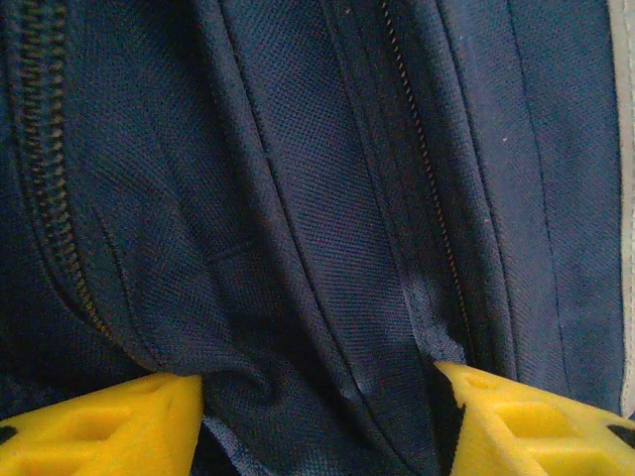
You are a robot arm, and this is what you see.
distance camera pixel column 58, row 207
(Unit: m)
0.065 m
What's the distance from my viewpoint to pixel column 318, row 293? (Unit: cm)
8.5 cm
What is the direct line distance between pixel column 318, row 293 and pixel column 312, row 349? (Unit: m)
0.016 m
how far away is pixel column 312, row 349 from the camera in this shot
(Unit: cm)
9.2 cm
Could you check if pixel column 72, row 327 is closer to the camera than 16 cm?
yes
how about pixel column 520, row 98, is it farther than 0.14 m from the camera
no
